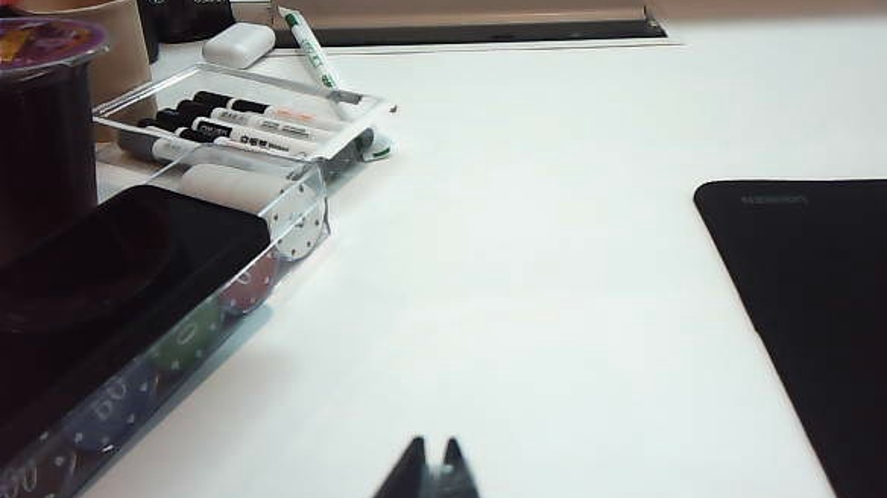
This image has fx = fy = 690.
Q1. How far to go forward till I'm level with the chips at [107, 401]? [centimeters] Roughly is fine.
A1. 11

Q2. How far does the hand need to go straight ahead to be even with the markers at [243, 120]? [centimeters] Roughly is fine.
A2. 35

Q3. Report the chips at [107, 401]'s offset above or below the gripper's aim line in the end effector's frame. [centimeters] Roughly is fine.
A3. 10 down

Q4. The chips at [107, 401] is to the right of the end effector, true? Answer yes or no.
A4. no

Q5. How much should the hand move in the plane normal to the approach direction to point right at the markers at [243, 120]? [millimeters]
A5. 162 left, then 100 down

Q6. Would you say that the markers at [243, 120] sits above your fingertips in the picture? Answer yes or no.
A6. yes

